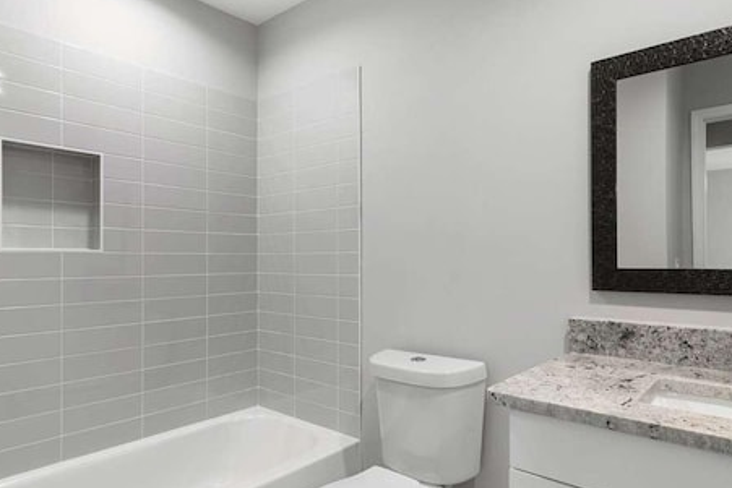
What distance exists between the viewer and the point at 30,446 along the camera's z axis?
6.05 feet

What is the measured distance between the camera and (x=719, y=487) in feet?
2.66

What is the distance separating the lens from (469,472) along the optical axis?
166cm

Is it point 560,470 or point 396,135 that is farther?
point 396,135

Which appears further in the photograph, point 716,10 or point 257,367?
point 257,367

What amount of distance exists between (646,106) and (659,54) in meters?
0.14

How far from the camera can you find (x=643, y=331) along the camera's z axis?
138 cm

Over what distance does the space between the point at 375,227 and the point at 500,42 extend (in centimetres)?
85

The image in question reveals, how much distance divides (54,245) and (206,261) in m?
0.63

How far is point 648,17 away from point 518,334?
1045mm

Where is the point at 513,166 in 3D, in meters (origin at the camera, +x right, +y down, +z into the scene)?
(0.51, -0.27, 1.69)

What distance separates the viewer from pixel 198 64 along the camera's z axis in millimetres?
2439

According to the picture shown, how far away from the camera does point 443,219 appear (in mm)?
1878

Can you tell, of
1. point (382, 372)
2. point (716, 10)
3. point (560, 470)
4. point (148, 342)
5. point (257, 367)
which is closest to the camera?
point (560, 470)

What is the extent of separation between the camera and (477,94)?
1.79m

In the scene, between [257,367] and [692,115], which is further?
[257,367]

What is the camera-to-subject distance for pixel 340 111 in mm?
2253

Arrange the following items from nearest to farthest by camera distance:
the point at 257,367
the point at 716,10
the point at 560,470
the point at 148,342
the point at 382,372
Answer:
the point at 560,470 < the point at 716,10 < the point at 382,372 < the point at 148,342 < the point at 257,367

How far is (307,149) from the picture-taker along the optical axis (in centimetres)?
240

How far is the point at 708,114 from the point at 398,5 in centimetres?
125

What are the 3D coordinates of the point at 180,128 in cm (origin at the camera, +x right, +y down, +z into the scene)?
(-87, -54, 235)

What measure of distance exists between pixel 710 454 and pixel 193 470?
212 cm

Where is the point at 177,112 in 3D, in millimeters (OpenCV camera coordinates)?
(-882, -611, 2342)
